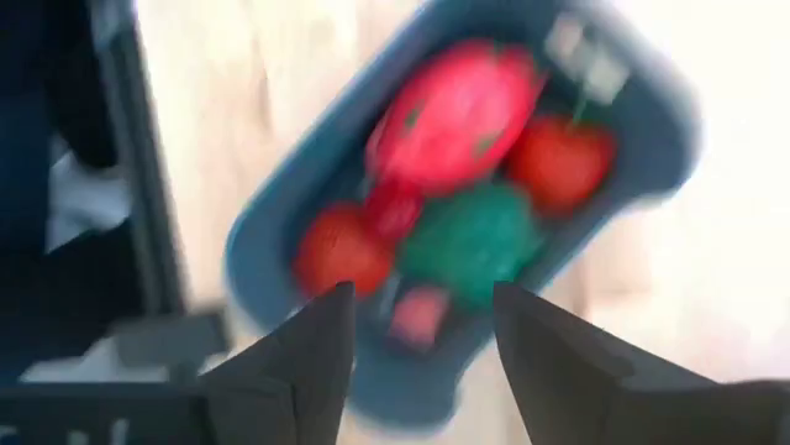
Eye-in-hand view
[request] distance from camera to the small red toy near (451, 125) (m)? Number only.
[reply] 0.151
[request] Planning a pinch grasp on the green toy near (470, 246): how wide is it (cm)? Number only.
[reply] 4.7
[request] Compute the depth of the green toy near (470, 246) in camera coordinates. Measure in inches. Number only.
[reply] 6.4
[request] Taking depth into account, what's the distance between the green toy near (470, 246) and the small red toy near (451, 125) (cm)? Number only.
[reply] 4.9
